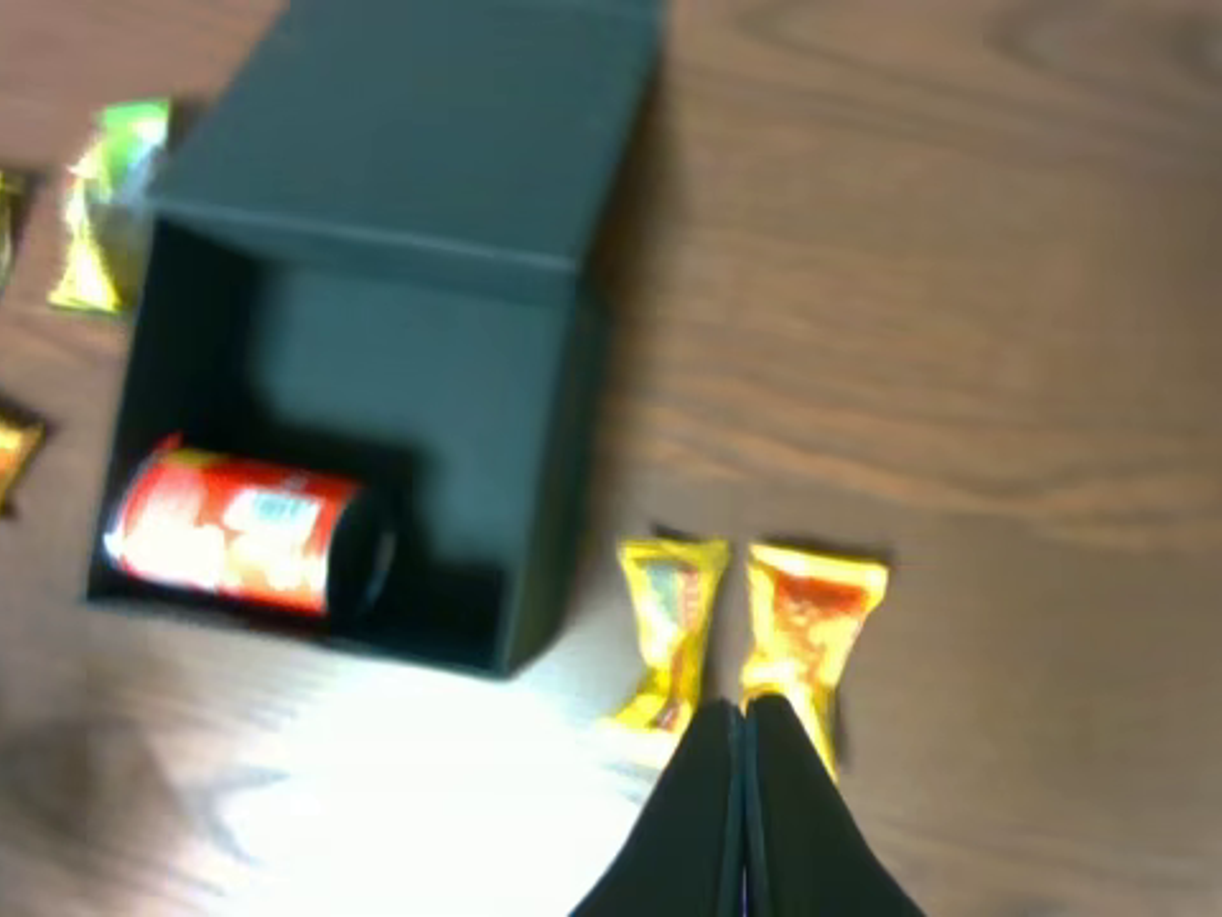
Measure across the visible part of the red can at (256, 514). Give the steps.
True size ≈ 6.2 cm
Endpoints: (237, 597), (268, 465)
Size in pixels = √((268 − 237)² + (597 − 465)²) = 136 px
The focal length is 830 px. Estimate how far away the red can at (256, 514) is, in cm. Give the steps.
Depth = focal length × true size / size in pixels = 830 × 6.2 / 136 = 37.8 cm
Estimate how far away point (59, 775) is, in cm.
43.8
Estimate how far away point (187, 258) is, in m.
0.39
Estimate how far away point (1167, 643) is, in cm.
42.0
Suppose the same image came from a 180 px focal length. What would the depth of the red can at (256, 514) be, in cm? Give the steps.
Depth = focal length × true size / size in pixels = 180 × 6.2 / 136 = 8.2 cm
